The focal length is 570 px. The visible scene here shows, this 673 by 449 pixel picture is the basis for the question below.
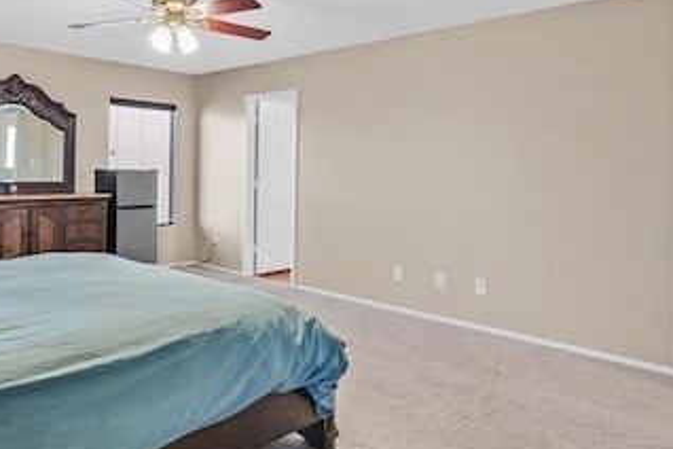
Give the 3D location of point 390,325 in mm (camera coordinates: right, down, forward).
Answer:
(390, 772, 4708)

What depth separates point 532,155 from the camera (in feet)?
14.2

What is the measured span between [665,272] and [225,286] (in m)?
2.82

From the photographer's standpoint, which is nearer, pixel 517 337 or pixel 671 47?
pixel 671 47

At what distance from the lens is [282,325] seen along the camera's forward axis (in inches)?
95.5

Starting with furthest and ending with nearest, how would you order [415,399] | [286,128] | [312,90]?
[286,128], [312,90], [415,399]

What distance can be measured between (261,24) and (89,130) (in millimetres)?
2418

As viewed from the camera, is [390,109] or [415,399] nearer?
[415,399]

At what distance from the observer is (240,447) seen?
229 centimetres

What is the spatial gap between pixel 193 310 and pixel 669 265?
3.05 m

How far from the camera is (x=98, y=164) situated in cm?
573

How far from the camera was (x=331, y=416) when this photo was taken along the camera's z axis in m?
2.60

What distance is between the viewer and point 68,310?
2260mm

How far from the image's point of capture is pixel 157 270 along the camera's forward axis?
3.11 m

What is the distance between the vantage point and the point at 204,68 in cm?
622

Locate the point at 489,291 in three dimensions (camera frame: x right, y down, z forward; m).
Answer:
(1.14, 0.48, 4.62)

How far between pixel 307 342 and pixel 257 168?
13.5 ft

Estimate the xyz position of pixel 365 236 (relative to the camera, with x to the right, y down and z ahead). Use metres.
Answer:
(0.23, 0.08, 5.35)

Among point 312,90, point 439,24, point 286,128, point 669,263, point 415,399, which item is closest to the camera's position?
point 415,399

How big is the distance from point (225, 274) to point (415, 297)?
233 cm

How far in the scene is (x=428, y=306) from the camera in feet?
16.3

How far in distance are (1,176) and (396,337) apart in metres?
3.78

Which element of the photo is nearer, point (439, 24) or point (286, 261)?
point (439, 24)
